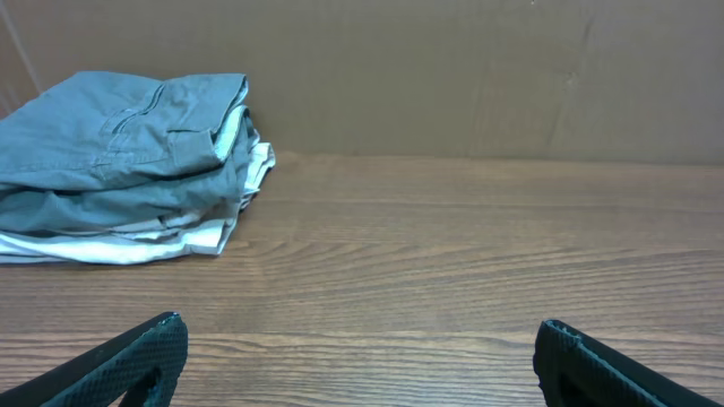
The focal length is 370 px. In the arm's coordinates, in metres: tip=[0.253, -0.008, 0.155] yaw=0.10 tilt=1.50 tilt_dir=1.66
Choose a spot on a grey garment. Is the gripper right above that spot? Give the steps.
Grey garment: at (111, 164)
Spot straight below the gripper: below the picture
Error right in the picture ~ -0.227 m
Error up in the picture ~ 0.245 m
Picture right, in the arm's axes = (cos(yaw), sin(yaw)) = (cos(0.10), sin(0.10)) = (0.995, 0.100)
Picture up, in the arm's axes = (-sin(yaw), cos(yaw)) = (-0.100, 0.995)
Move = error right * picture right + error up * picture up = -0.227 * (0.995, 0.100) + 0.245 * (-0.100, 0.995) = (-0.250, 0.221) m
Target = tip + move = (0.253, -0.008) + (-0.250, 0.221) = (0.003, 0.213) m
Length of the move = sqrt((-0.250)**2 + 0.221**2) = 0.334 m
Lined up (within 0.02 m)? 0.334 >= 0.02, so no
